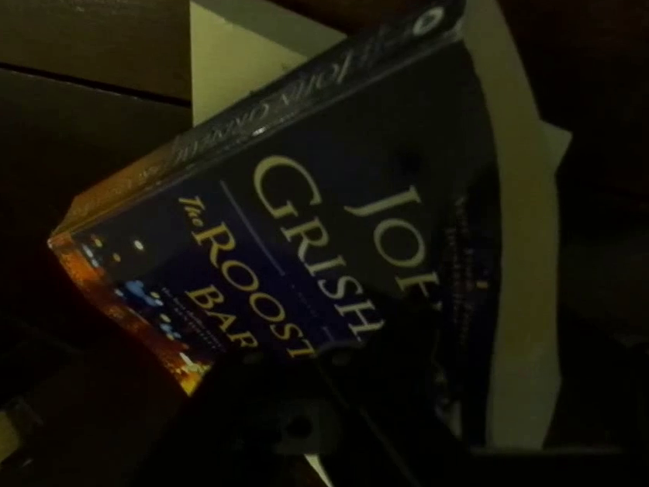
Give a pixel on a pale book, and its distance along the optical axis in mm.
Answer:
[242,46], 190 mm

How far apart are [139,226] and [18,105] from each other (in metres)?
0.20

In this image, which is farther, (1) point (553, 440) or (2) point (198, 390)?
(1) point (553, 440)

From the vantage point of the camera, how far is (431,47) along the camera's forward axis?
0.10 m

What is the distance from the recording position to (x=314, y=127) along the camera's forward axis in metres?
0.13

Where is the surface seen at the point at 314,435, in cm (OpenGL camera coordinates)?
(-0.2, -4.0, -11.8)

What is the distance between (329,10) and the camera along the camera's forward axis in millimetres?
194

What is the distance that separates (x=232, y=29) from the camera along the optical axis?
190 millimetres

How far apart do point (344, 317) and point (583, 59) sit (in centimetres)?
9.8

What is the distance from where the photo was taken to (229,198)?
0.16 m

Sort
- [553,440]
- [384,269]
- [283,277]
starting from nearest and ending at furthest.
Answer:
[384,269], [283,277], [553,440]

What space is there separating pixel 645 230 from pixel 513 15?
7.4 centimetres

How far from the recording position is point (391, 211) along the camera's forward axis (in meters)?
0.13

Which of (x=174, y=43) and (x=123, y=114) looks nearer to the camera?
(x=174, y=43)

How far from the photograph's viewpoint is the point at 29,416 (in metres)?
0.27

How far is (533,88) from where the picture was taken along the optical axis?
164 mm

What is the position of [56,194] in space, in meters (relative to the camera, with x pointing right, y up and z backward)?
(-0.161, 0.030, -0.362)

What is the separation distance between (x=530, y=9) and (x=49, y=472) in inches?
10.87
